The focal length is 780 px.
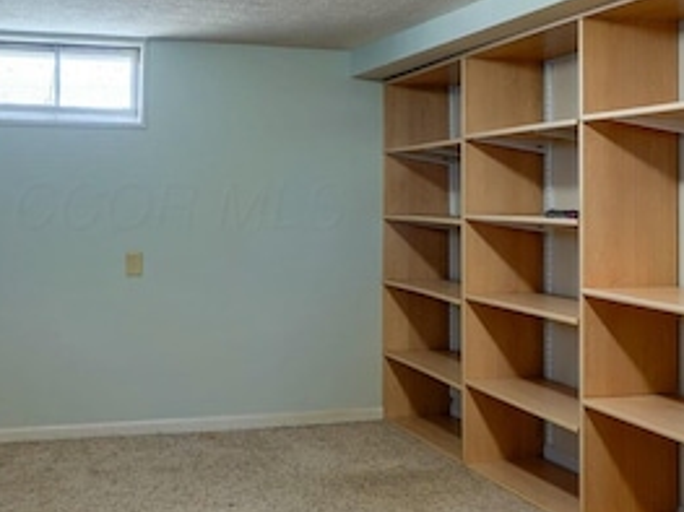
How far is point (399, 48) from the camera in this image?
4076 millimetres

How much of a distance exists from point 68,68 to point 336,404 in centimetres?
245

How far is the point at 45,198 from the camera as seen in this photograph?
3.89 metres

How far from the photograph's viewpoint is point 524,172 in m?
4.11

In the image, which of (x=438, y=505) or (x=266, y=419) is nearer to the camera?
(x=438, y=505)

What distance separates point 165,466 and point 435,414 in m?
1.80

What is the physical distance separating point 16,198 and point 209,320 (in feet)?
4.14

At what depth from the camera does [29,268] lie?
3882 mm

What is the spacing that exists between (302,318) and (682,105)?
2.40 metres

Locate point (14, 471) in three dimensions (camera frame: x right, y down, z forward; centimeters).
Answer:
(-154, 102, 348)

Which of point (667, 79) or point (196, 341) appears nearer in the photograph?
point (667, 79)

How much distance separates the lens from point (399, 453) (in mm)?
4175

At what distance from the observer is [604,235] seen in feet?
10.7

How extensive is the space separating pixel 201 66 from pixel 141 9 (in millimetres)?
838

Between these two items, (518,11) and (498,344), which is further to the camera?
(498,344)

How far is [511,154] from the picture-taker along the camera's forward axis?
4093 mm

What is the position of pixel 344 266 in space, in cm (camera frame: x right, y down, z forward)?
(-1, 5, 464)

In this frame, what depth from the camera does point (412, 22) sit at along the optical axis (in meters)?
3.88

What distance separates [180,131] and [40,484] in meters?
1.97

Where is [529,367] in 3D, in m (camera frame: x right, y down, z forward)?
(0.88, 0.54, 4.17)

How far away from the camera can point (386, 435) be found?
4473mm
